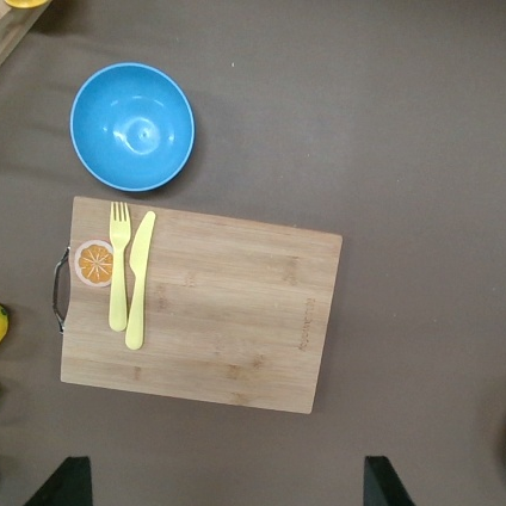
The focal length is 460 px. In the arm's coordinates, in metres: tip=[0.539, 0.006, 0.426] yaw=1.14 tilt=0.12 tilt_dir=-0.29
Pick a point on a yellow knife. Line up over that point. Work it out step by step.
Yellow knife: at (139, 257)
Where the gripper would land: (243, 270)
Error right in the picture: about -0.128 m
Error up in the picture: about 0.019 m
Picture right, in the arm's axes = (cos(yaw), sin(yaw)) = (cos(1.14), sin(1.14)) = (0.418, 0.909)
Picture up, in the arm's axes = (-sin(yaw), cos(yaw)) = (-0.909, 0.418)
Move = error right * picture right + error up * picture up = -0.128 * (0.418, 0.909) + 0.019 * (-0.909, 0.418) = (-0.071, -0.108) m
Target = tip + move = (0.539, 0.006) + (-0.071, -0.108) = (0.468, -0.102) m
Distance to move = sqrt((-0.071)^2 + (-0.108)^2) = 0.129 m
Lined up already (within 0.02 m)? 0.129 >= 0.02, so no
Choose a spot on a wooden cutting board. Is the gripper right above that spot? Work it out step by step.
Wooden cutting board: at (239, 291)
Where the gripper would land: (243, 270)
Error right in the picture: about -0.006 m
Error up in the picture: about -0.027 m
Picture right, in the arm's axes = (cos(yaw), sin(yaw)) = (cos(1.14), sin(1.14)) = (0.418, 0.909)
Picture up, in the arm's axes = (-sin(yaw), cos(yaw)) = (-0.909, 0.418)
Move = error right * picture right + error up * picture up = -0.006 * (0.418, 0.909) + (-0.027) * (-0.909, 0.418) = (0.022, -0.017) m
Target = tip + move = (0.539, 0.006) + (0.022, -0.017) = (0.561, -0.011) m
Distance to move = sqrt(0.022^2 + (-0.017)^2) = 0.028 m
Lined up (within 0.02 m)? 0.028 >= 0.02, so no
